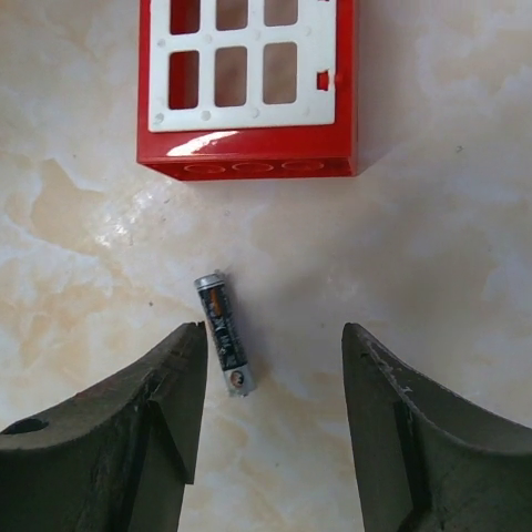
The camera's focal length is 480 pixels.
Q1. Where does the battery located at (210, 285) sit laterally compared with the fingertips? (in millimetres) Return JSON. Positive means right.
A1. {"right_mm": -21}

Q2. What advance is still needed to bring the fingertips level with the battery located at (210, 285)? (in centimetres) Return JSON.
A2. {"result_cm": 2.1}

